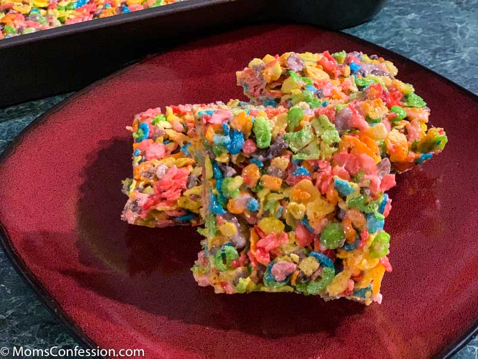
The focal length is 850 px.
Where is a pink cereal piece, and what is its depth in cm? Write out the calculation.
Position in the image: (272, 241)
Edge pixels: (256, 246), (287, 236)
Size in pixels = √((287 − 256)² + (246 − 236)²) = 33 px
Actual size ≈ 1.0 cm
Distance = focal length × actual size / size in pixels = 850 × 1.0 / 33 = 25.8 cm
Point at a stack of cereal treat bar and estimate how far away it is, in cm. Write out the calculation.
Position in the image: (288, 173)
Edge pixels: (130, 221), (438, 128)
Size in pixels = √((438 − 130)² + (221 − 128)²) = 322 px
Actual size ≈ 10.4 cm
Distance = focal length × actual size / size in pixels = 850 × 10.4 / 322 = 27.5 cm
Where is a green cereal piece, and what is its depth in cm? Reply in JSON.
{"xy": [262, 132], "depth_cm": 27.0}
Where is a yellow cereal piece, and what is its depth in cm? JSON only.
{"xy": [319, 209], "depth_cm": 26.7}
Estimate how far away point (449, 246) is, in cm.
30.8
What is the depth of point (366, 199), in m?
0.262
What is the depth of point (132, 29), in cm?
36.1
